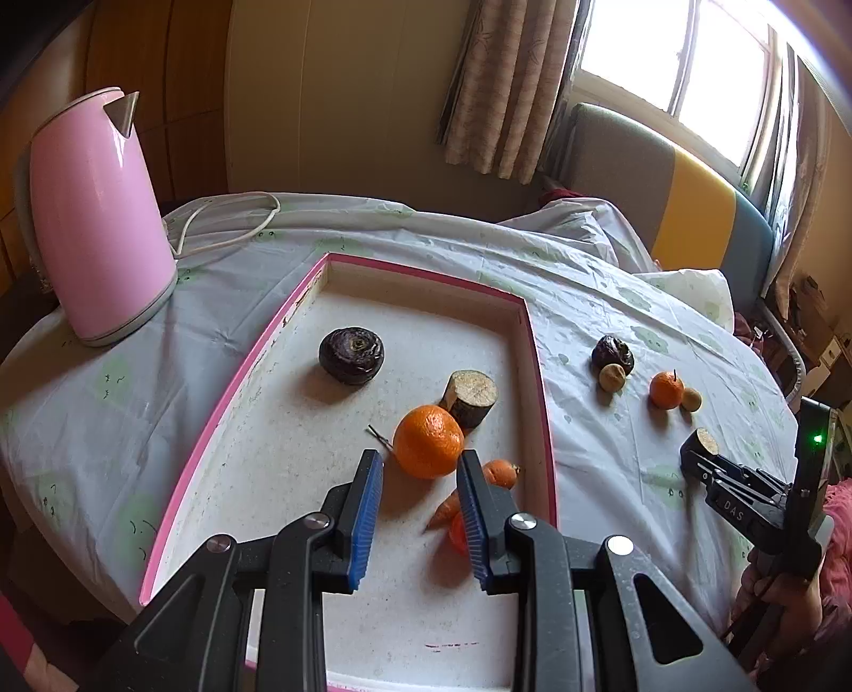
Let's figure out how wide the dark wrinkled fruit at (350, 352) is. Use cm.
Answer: 4.2 centimetres.
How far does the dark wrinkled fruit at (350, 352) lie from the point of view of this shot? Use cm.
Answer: 20.8 centimetres.
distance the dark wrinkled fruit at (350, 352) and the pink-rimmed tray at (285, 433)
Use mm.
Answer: 66 millimetres.
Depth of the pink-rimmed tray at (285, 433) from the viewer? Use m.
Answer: 0.185 metres.
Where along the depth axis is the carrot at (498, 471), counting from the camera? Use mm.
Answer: 172 millimetres.
